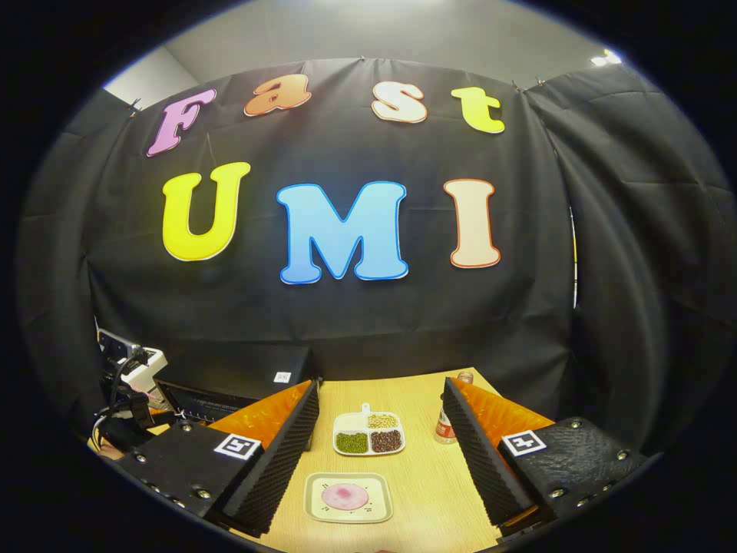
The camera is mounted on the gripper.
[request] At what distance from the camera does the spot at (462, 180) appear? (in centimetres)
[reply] approximately 60.1 centimetres
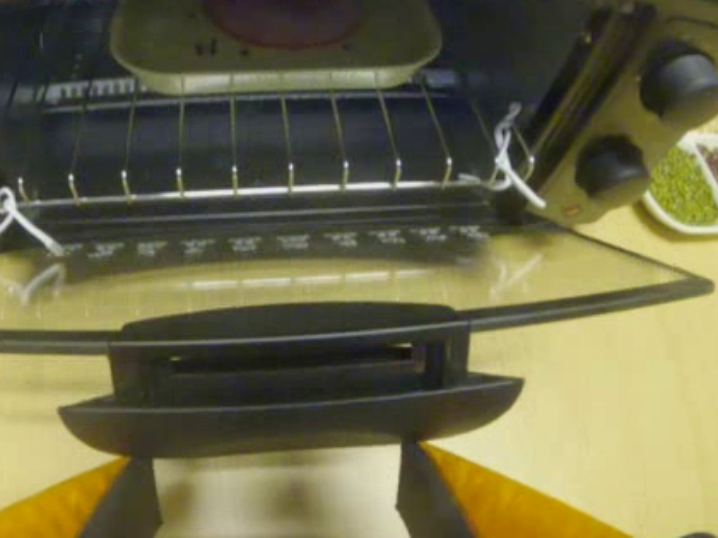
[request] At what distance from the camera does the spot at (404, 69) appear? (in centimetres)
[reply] approximately 23.9 centimetres
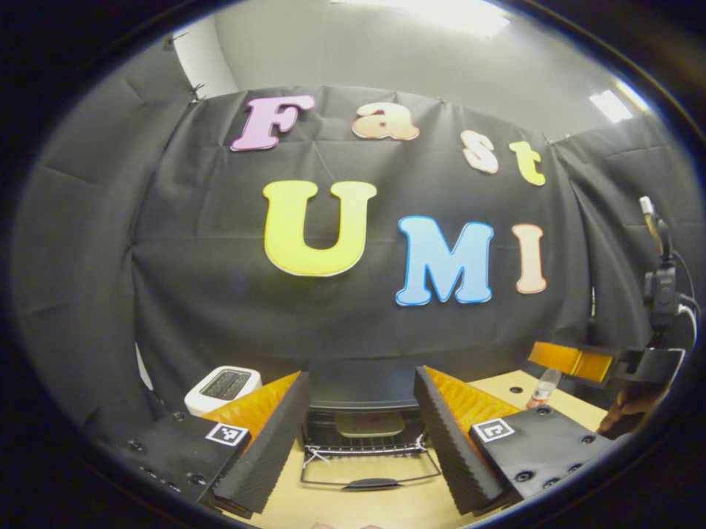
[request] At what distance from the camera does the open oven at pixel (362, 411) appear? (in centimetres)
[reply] approximately 35.7 centimetres
